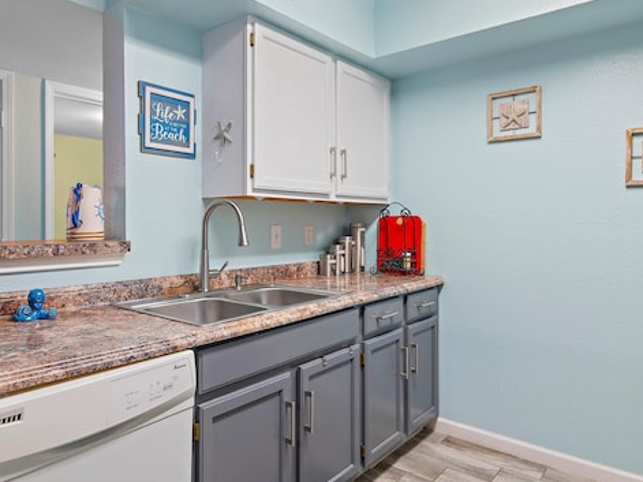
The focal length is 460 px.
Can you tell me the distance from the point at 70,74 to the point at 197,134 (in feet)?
4.95

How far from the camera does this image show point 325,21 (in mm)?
2134

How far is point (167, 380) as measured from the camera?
1173 millimetres

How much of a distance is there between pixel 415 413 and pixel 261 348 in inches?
49.7

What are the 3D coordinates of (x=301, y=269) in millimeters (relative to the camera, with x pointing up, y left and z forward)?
(-162, 119, 2589)

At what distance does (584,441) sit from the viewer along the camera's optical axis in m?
2.24

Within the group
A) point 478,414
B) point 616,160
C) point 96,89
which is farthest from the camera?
point 96,89

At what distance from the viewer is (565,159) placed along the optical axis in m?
2.27

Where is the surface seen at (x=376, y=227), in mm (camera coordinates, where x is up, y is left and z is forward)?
(86, -339, 2881)

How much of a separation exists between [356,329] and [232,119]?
1.03 metres

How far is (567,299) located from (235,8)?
2017 mm

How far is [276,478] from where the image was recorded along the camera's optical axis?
1.55 meters

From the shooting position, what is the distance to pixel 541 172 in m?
2.34

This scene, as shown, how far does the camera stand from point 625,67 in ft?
6.97

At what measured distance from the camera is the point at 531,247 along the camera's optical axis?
2368mm

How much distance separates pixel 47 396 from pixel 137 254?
934 millimetres

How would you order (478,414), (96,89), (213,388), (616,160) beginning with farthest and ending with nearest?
(96,89) → (478,414) → (616,160) → (213,388)

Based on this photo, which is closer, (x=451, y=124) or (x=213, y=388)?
(x=213, y=388)

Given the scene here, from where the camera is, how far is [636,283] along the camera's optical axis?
6.95 feet

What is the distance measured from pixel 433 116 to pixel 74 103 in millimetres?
2565

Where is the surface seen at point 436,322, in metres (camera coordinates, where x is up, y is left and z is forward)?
(-0.46, -0.65, 2.63)

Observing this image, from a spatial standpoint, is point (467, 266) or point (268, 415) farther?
point (467, 266)
